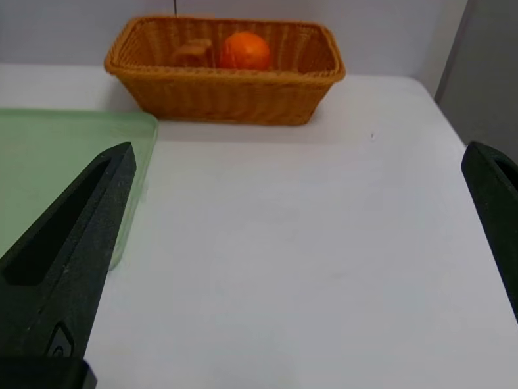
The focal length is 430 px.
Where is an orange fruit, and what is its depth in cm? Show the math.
Position in the image: (246, 54)
Edge pixels: (221, 49), (269, 51)
Apparent size = sqrt((269 - 221)^2 + (51 - 49)^2) = 48 px
Real size ≈ 6.5 cm
Distance = focal length * real size / apparent size = 430 * 6.5 / 48 = 58.2 cm
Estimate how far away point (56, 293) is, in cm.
7.2
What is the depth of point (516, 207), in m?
0.09
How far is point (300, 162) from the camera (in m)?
0.50
